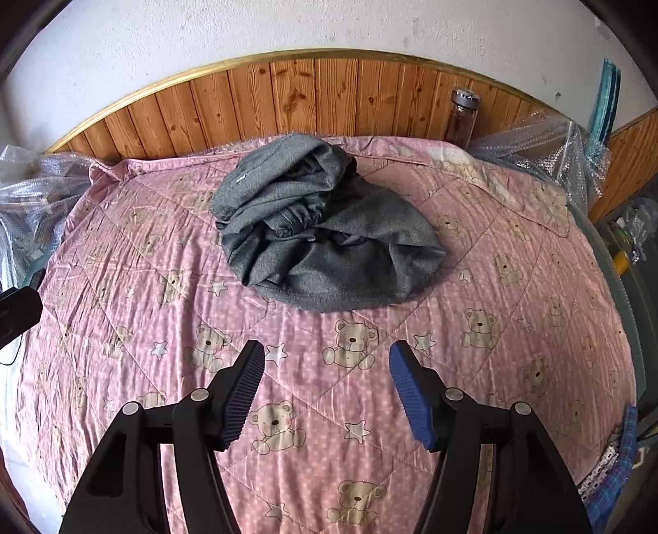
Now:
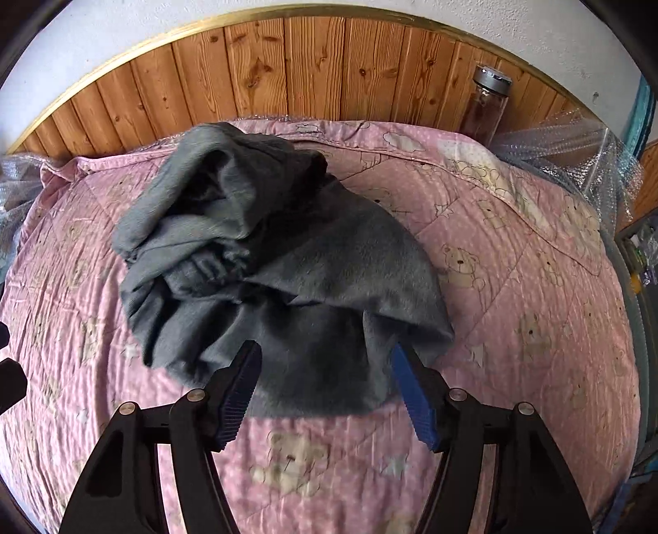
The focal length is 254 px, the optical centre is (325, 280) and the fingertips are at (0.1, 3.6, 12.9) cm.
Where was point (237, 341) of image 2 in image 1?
[315, 260]
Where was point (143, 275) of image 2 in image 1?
[251, 219]
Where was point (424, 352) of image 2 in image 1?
[428, 264]
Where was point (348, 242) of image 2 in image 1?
[375, 207]
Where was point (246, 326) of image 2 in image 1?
[319, 253]
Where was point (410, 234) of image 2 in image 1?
[413, 206]
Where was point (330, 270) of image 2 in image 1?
[367, 220]
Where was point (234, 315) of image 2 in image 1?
[310, 247]
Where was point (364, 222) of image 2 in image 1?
[383, 197]
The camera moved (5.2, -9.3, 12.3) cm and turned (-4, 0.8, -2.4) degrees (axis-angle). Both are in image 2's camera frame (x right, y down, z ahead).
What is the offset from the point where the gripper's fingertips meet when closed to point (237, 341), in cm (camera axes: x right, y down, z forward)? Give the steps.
In image 1: (315, 260)
Lens distortion: small
Without the rotation = (315, 260) rotated by (4, -0.8, 2.4) degrees = (313, 242)
Shift in y = 242 − 341 = -99 px
Pixels from centre = 242 − 280 = -38 px
Depth = (focal length × move down − pixels from centre × move ahead) / shift = (254 × (-9.3) − (-38) × 12.3) / (-99) = (-2362.2 − (-467.4)) / (-99) = -1894.8 / (-99) = 19.1 cm
Right of the camera ≈ -7.0 cm
Down from the camera ≈ 4.9 cm
From the fingertips = (right, down, depth) − fingertips = (-7.0, 4.9, 19.1) − (0.1, 3.6, 12.9) = (-7.1, 1.3, 6.2) cm
Between the fingers? no
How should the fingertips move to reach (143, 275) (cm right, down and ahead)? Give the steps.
In image 1: (251, 219)
Lens distortion: too large to triangulate
Estimated depth ≈ 16.4 cm
Right of the camera ≈ -14.4 cm
Down from the camera ≈ -0.4 cm
From the fingertips = (right, down, depth) − fingertips = (-14.4, -0.4, 16.4) − (0.1, 3.6, 12.9) = (-14.5, -4.0, 3.5) cm
Between the fingers? no
